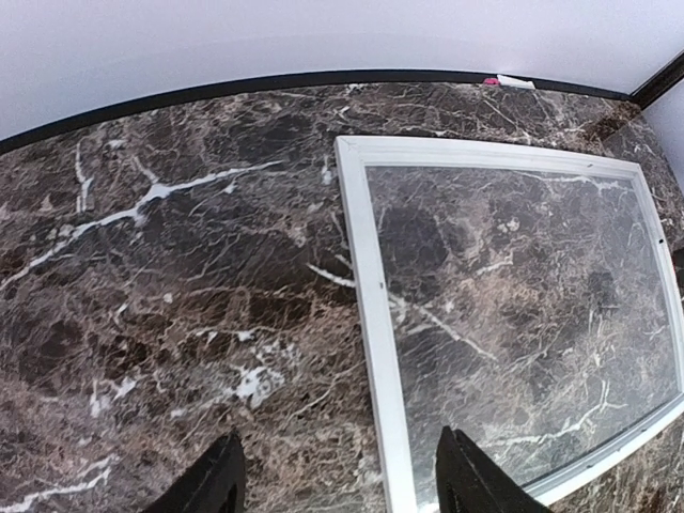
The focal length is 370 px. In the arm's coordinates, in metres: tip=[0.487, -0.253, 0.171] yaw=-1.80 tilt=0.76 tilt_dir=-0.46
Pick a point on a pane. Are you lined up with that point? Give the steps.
Pane: pixel (535, 347)
Spot straight below the gripper: (294, 407)
Error right in the image: about 0.208 m
Error up in the image: about 0.033 m
Image right, in the arm's axes = (cos(yaw), sin(yaw)) = (cos(-1.80), sin(-1.80)) = (-0.227, -0.974)
Image up, in the arm's axes = (-sin(yaw), cos(yaw)) = (0.974, -0.227)
Move = error right * image right + error up * image up = 0.208 * (-0.227, -0.974) + 0.033 * (0.974, -0.227) = (-0.015, -0.210) m
Goal = tip + move = (0.487, -0.253) + (-0.015, -0.210) = (0.472, -0.463) m
Length of the move = sqrt((-0.015)^2 + (-0.210)^2) = 0.211 m
Lined up (within 0.02 m)? 0.211 >= 0.02, so no
